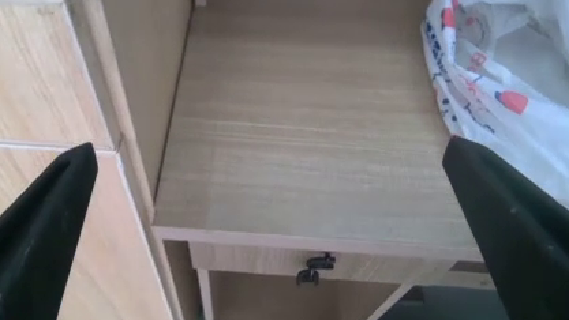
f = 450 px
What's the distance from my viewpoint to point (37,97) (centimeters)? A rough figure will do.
26cm
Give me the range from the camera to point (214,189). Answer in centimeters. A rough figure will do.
43cm
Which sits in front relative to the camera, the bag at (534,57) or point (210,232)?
point (210,232)
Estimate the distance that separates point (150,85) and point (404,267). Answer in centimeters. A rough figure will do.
34cm
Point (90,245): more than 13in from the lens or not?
yes
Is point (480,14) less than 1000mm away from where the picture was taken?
yes
